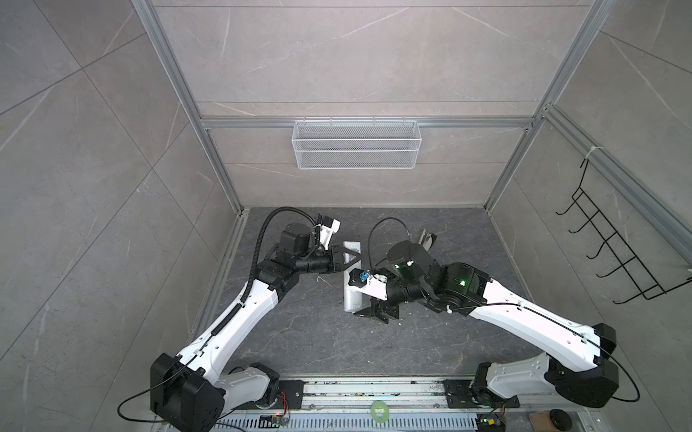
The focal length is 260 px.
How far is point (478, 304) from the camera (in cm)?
42.8
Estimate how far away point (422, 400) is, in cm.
74.4
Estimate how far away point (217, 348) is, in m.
0.424
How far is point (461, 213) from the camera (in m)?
1.211
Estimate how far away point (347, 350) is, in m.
0.831
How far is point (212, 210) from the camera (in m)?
1.049
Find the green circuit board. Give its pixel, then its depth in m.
(490, 422), 0.715 m
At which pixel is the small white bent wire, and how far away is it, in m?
(318, 276), 0.999 m
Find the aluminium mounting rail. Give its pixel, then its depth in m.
(317, 395), 0.763 m
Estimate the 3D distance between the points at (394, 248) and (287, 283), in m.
0.231
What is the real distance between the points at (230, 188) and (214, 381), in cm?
90.1
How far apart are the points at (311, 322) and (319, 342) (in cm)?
7.1
